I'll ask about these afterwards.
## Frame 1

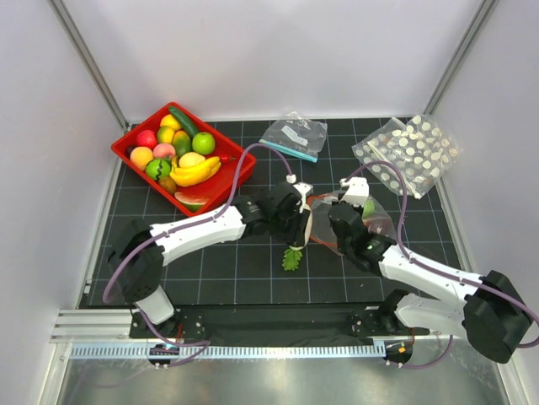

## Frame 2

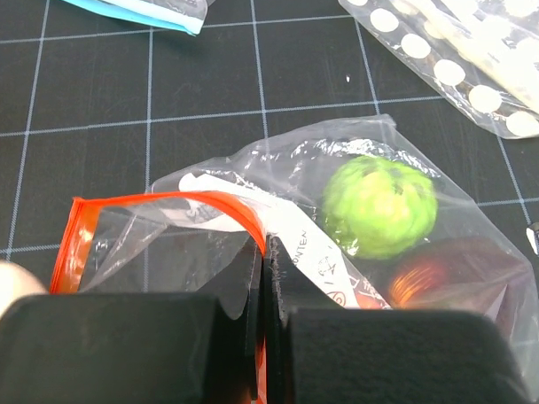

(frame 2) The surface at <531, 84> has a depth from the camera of 31.2 centimetres.
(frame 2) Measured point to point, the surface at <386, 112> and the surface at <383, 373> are 31.9 centimetres apart.
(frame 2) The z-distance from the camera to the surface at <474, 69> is 33.2 centimetres.
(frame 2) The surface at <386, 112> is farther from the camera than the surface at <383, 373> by 28.8 centimetres.
